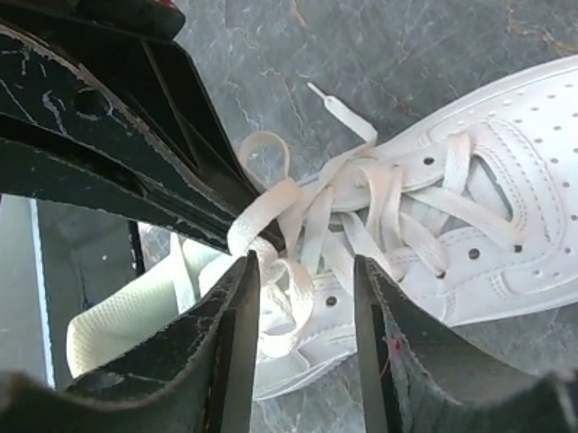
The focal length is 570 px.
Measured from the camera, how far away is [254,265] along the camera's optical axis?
5.57 inches

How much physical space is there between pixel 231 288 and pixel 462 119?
135mm

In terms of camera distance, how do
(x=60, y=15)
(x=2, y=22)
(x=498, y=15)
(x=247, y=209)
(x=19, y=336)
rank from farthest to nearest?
(x=19, y=336)
(x=498, y=15)
(x=247, y=209)
(x=60, y=15)
(x=2, y=22)

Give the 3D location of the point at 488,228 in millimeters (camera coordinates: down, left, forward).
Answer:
(4, -65, 183)

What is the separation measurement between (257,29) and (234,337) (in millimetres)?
307

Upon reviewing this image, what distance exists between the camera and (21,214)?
1.747 feet

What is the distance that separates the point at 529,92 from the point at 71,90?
158mm

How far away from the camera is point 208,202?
0.17 metres

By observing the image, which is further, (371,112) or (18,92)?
(371,112)

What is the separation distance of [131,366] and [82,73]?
8.2 centimetres

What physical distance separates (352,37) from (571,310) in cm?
18.7

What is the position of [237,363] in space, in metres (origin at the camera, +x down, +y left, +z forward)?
(0.027, 0.009, 0.106)

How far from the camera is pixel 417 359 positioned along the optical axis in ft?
0.27

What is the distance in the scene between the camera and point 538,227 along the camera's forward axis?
0.18 metres

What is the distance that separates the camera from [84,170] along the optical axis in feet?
0.51

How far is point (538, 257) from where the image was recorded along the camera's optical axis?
184 mm

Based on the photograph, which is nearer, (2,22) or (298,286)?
(2,22)

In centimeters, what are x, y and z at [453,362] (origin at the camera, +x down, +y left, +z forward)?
(2.1, -2.4, 8.1)

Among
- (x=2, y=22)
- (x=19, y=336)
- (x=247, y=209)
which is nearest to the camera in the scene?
(x=2, y=22)

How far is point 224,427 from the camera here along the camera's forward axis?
0.302 feet

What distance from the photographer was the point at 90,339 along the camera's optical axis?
0.26m

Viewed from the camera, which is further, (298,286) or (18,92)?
(298,286)

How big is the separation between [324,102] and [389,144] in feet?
0.35
